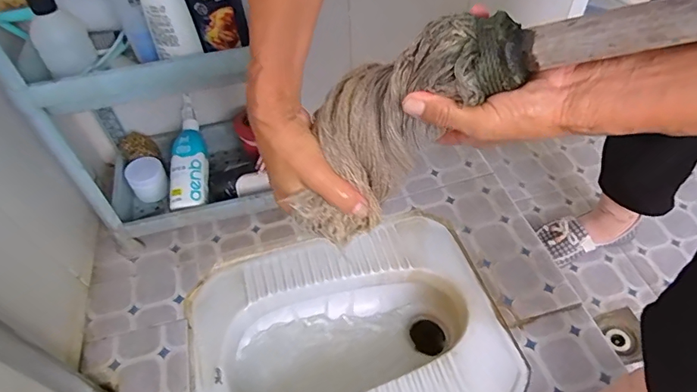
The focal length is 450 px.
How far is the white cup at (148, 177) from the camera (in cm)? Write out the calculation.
Edges: (146, 156), (146, 203)
Physical span ~ 9.2 cm
Apparent span = 203 - 156 = 47 px
Depth = focal length * physical span / apparent span = 450 * 9.2 / 47 = 88.1 cm
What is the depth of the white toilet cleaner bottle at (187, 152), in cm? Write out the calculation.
Edges: (187, 94), (187, 208)
Physical span ~ 21.9 cm
Apparent span = 208 - 94 = 114 px
Depth = focal length * physical span / apparent span = 450 * 21.9 / 114 = 86.4 cm
